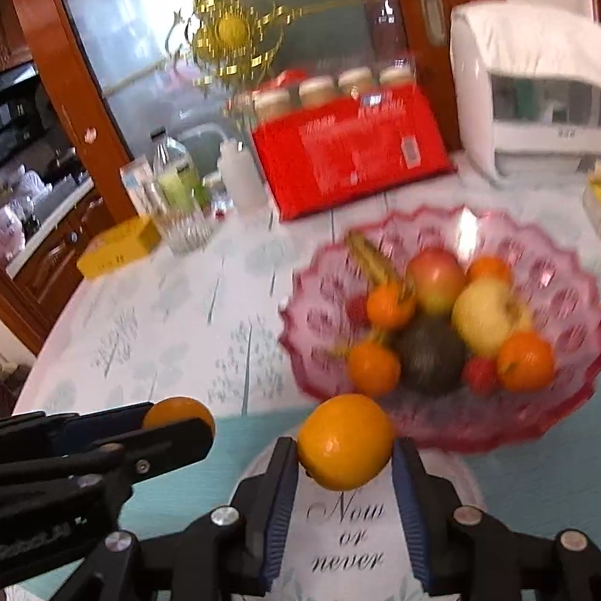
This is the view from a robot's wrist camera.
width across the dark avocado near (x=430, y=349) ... 2 inches
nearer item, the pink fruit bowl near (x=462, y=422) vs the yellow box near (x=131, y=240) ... the pink fruit bowl
